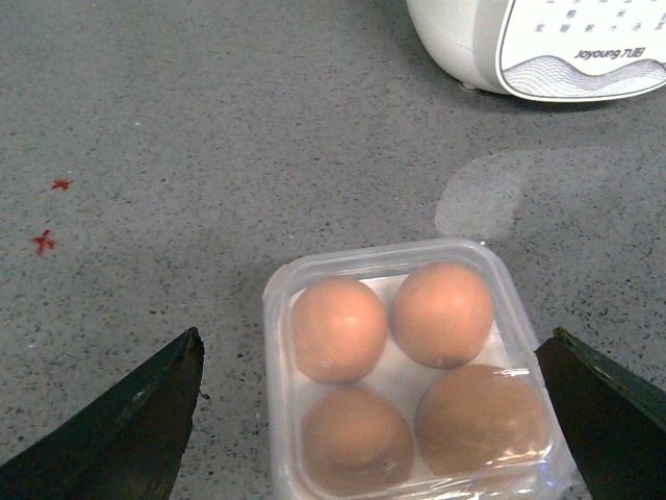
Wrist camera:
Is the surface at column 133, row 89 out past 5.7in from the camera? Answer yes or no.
yes
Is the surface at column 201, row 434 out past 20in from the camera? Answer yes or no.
no
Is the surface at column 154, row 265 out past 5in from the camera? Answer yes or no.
yes
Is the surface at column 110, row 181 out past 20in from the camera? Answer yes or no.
no
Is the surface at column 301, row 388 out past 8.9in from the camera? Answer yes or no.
no
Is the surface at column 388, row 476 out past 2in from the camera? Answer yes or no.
yes
